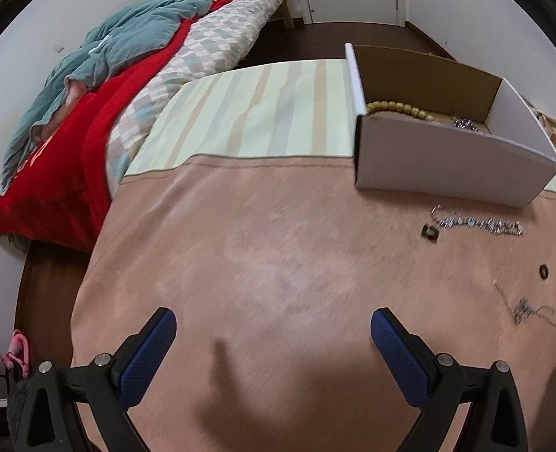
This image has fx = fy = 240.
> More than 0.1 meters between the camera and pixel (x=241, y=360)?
Yes.
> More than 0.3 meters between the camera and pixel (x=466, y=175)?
No.
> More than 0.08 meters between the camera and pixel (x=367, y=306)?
Yes.
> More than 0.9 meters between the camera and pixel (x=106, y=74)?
No.
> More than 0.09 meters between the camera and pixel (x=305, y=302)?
Yes.
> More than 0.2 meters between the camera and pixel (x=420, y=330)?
No.
